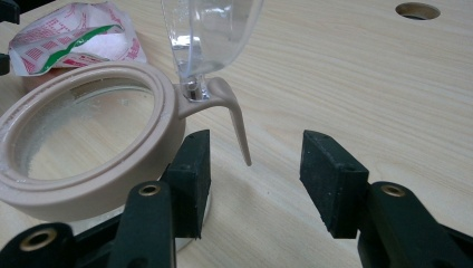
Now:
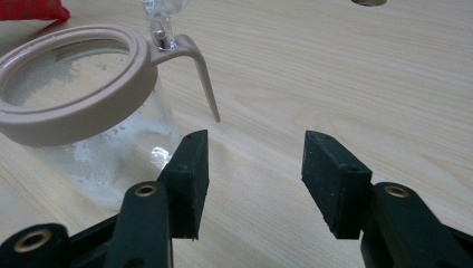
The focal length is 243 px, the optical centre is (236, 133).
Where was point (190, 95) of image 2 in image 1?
[216, 122]
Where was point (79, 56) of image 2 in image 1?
[100, 93]
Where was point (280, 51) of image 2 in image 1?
[316, 73]
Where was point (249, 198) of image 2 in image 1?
[281, 258]
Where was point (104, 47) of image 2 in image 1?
[127, 85]
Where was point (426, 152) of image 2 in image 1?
out of view
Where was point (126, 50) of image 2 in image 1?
[150, 91]
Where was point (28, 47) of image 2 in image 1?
[45, 89]
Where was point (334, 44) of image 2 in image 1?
[378, 66]
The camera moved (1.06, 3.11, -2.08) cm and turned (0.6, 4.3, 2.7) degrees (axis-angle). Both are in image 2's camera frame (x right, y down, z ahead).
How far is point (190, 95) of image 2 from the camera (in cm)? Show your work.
In image 1: (216, 122)
Lens distortion: small
Corrected for the turn = (216, 122) rotated by (-0.6, -4.3, -2.7) degrees = (197, 126)
Disparity in y = 126 - 95 = 31 px
Pixels from centre = 126 - 133 = -7 px
Depth = (focal length · move down - pixels from centre · move ahead) / disparity = (243 · 3.11 - (-7) · (-2.08)) / 31 = (755.73 - 14.56) / 31 = 741.17 / 31 = 23.9 cm
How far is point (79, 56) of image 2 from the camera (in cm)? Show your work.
In image 1: (100, 93)
Lens distortion: small
Corrected for the turn = (100, 93) rotated by (-0.6, -4.3, -2.7) degrees = (73, 101)
Disparity in y = 101 - 56 = 45 px
Pixels from centre = 101 - 133 = -32 px
Depth = (focal length · move down - pixels from centre · move ahead) / disparity = (243 · 3.11 - (-32) · (-2.08)) / 45 = (755.73 - 66.56) / 45 = 689.17 / 45 = 15.3 cm
